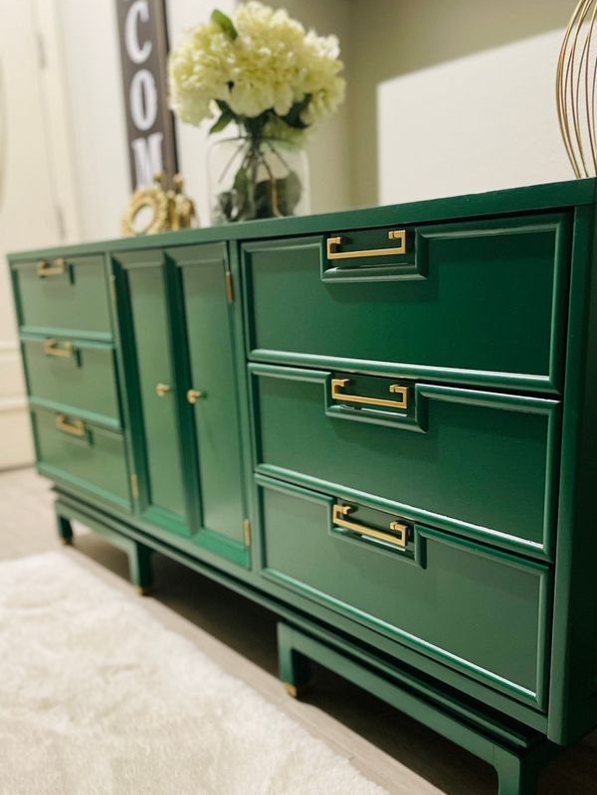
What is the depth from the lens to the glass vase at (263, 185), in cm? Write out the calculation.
Edge pixels: (207, 180), (307, 180)
True size across the line of sight ≈ 21.2 cm
Size in pixels = 307 - 207 = 100 px
Focal length ≈ 750 px
Depth = focal length * true size / size in pixels = 750 * 21.2 / 100 = 159.0 cm
